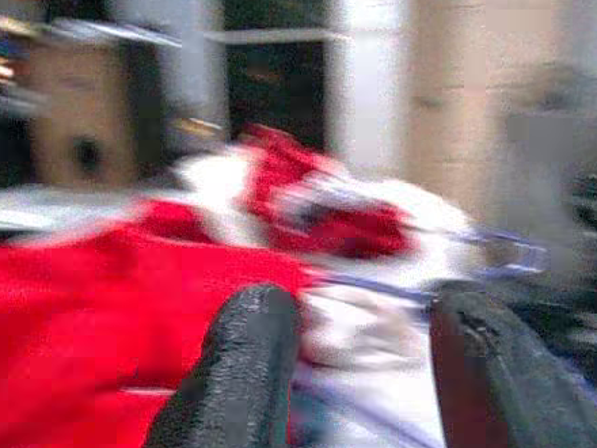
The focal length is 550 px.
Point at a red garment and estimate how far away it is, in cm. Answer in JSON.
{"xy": [11, 432], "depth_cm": 23.0}
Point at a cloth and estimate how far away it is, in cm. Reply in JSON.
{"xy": [314, 209], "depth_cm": 76.2}
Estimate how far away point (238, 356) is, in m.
0.071
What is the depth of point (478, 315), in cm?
8.1
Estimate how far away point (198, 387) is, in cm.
6.6
